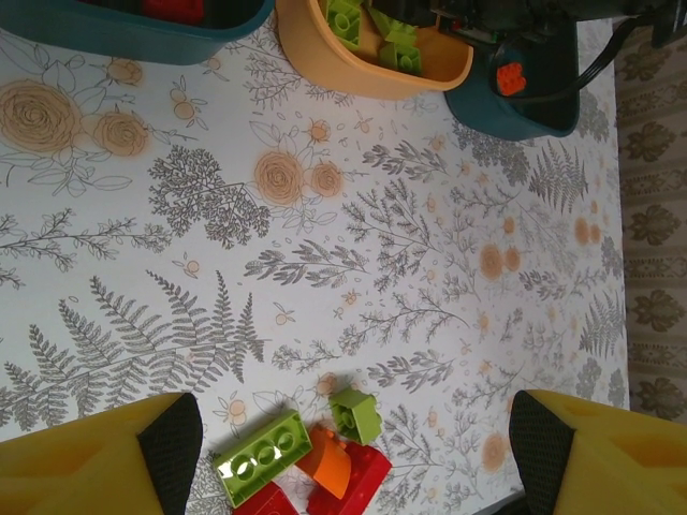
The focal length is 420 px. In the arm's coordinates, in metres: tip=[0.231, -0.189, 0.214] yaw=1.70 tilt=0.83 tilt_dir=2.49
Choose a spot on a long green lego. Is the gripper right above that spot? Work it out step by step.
Long green lego: at (253, 457)
Going straight down, the gripper lands at: (153, 343)
Offset right in the picture: about 0.063 m
Offset up in the picture: about -0.080 m
Picture right, in the arm's axes = (cos(yaw), sin(yaw)) = (cos(1.70), sin(1.70)) = (-0.129, 0.992)
Picture up, in the arm's axes = (-sin(yaw), cos(yaw)) = (-0.992, -0.129)
Move = offset right * picture right + offset up * picture up = 0.063 * (-0.129, 0.992) + (-0.080) * (-0.992, -0.129) = (0.071, 0.073) m
Target = tip + move = (0.231, -0.189) + (0.071, 0.073) = (0.302, -0.116) m
Distance to move = sqrt(0.071^2 + 0.073^2) = 0.102 m
Lined up (within 0.02 m)? 0.102 >= 0.02, so no
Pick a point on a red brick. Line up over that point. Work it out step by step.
Red brick: at (365, 486)
Going straight down, the gripper lands at: (153, 343)
Offset right in the picture: about 0.139 m
Offset up in the picture: about -0.110 m
Picture right, in the arm's axes = (cos(yaw), sin(yaw)) = (cos(1.70), sin(1.70)) = (-0.129, 0.992)
Picture up, in the arm's axes = (-sin(yaw), cos(yaw)) = (-0.992, -0.129)
Move = offset right * picture right + offset up * picture up = 0.139 * (-0.129, 0.992) + (-0.110) * (-0.992, -0.129) = (0.091, 0.152) m
Target = tip + move = (0.231, -0.189) + (0.091, 0.152) = (0.322, -0.037) m
Distance to move = sqrt(0.091^2 + 0.152^2) = 0.177 m
Already lined up (within 0.02 m)? 0.177 >= 0.02, so no
